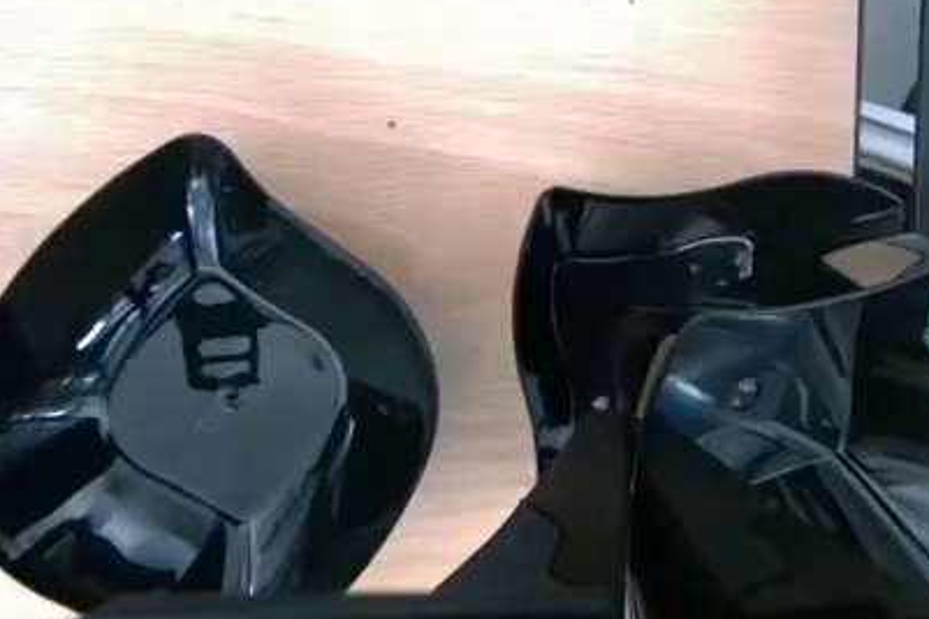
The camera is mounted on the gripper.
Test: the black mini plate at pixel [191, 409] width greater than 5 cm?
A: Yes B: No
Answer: A
